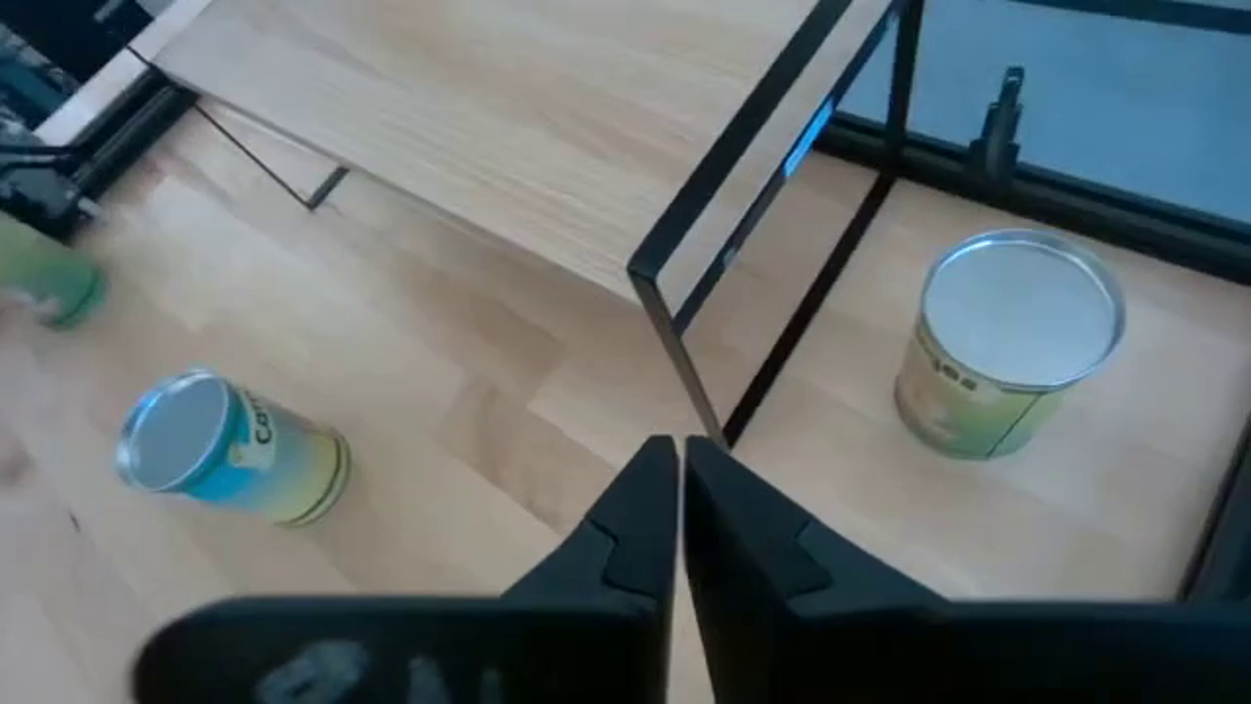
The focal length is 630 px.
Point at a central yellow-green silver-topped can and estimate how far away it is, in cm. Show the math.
Position in the image: (231, 454)
Opposite edges: (221, 503), (249, 391)
Size in the image = √((249 - 221)² + (503 - 391)²) = 115 px
True size ≈ 6.1 cm
Distance from the camera = focal length · true size / size in the image = 630 · 6.1 / 115 = 33.4 cm
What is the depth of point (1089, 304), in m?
0.240
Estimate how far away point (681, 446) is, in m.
0.339
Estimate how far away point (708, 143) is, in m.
0.243
